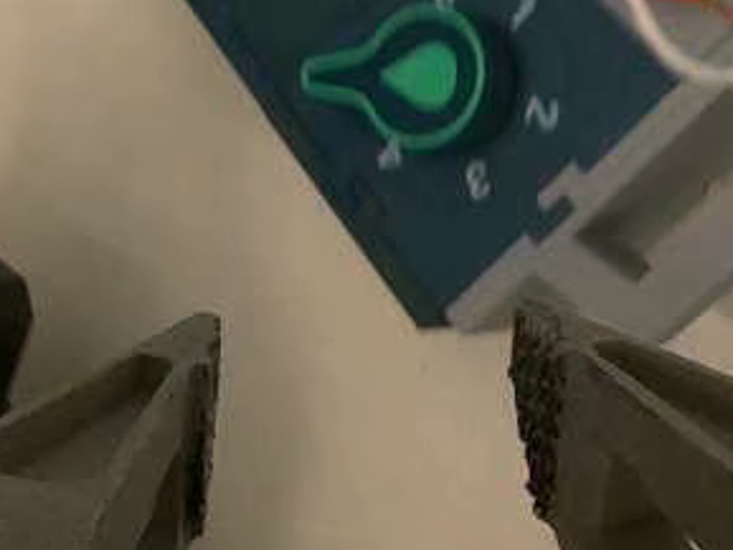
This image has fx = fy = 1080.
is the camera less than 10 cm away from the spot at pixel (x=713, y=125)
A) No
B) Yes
A
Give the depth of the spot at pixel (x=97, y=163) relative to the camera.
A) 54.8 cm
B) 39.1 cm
A
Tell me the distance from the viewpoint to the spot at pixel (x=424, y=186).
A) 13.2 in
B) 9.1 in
A
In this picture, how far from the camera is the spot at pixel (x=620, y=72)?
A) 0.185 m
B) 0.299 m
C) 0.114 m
B
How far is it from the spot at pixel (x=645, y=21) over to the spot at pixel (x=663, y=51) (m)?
0.010 m.
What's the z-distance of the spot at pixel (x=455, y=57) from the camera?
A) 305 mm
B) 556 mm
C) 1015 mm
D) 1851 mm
A
